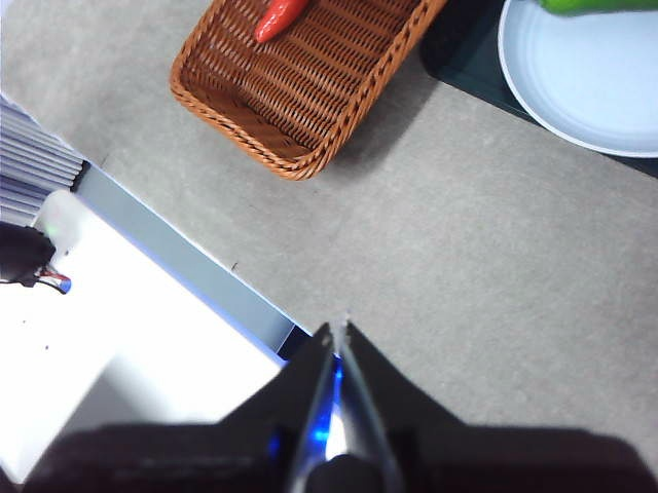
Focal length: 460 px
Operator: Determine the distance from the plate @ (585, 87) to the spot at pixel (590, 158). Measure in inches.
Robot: 2.1 inches
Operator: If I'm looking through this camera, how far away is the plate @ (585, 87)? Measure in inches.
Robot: 13.6 inches
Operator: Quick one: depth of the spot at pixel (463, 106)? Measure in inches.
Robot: 15.1 inches
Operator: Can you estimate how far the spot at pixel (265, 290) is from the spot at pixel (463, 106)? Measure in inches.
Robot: 9.2 inches
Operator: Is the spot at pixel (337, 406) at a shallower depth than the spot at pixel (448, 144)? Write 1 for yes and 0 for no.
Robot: 1
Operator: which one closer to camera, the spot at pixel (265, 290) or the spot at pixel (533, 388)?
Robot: the spot at pixel (533, 388)
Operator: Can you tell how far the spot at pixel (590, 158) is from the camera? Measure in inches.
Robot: 13.4 inches
